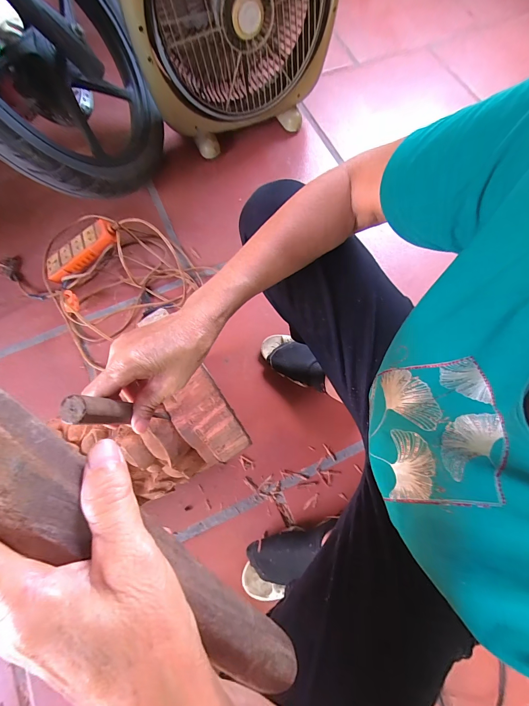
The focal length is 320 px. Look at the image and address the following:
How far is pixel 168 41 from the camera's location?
650 millimetres

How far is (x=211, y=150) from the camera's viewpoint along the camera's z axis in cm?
84.1

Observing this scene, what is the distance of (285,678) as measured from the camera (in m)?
0.197

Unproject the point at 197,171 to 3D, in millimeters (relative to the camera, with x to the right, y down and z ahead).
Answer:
(-181, -490, 853)

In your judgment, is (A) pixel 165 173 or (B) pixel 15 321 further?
(A) pixel 165 173

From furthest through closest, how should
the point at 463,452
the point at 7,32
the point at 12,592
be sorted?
the point at 7,32 > the point at 463,452 > the point at 12,592

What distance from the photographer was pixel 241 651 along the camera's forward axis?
184 mm

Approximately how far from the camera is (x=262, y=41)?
68.8 cm

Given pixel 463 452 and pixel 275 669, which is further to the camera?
pixel 463 452

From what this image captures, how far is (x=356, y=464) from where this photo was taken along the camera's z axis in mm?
646

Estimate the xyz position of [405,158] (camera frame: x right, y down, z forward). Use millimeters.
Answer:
(119, -165, 268)

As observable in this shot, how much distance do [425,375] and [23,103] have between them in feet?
3.062

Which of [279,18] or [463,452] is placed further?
[279,18]

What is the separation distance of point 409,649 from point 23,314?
89.6 cm

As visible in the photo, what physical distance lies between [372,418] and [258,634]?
0.212m

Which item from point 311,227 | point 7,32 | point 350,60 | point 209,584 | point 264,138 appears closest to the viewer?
point 209,584

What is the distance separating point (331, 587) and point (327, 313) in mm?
298

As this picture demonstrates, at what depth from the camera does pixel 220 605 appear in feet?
0.612

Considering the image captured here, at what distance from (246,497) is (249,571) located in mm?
123

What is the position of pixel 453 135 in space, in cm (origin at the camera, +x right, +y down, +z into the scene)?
(13.9, -15.9, 23.2)

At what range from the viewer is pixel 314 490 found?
2.070 ft

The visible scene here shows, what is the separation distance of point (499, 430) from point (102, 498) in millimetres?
276

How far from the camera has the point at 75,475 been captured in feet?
0.523
